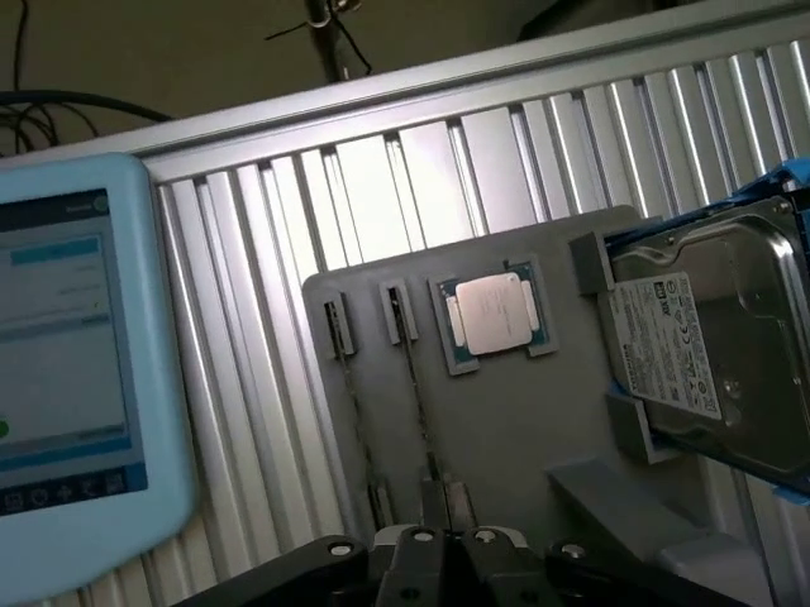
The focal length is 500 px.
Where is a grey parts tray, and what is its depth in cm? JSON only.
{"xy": [515, 416], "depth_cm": 29.3}
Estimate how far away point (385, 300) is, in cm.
27.2
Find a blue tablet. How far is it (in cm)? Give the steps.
Location: (96, 479)
Opposite edges: (97, 157), (97, 576)
Apparent size = 576 - 157 = 419 px
Real size ≈ 22.1 cm
Depth = focal length · real size / apparent size = 500 · 22.1 / 419 = 26.4 cm
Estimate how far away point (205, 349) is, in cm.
30.1
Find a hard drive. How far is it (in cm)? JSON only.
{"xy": [704, 312], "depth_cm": 19.4}
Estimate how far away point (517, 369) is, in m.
0.294
